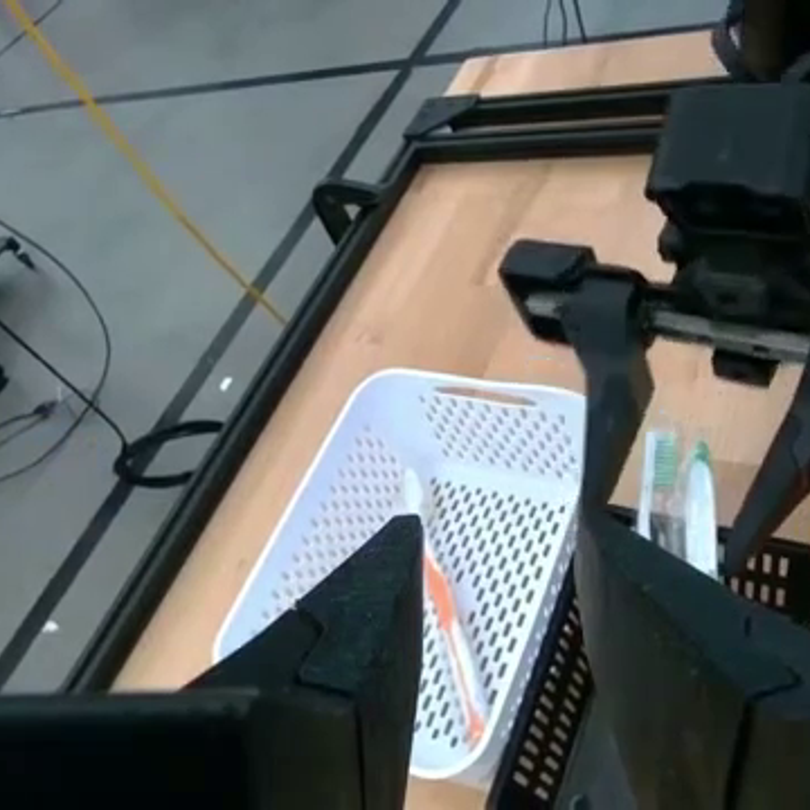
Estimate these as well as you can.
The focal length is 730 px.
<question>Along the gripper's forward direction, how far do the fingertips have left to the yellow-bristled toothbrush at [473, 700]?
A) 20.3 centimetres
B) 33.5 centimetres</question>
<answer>A) 20.3 centimetres</answer>
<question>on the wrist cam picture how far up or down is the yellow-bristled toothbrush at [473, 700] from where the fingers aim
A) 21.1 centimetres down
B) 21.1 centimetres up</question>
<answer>A) 21.1 centimetres down</answer>
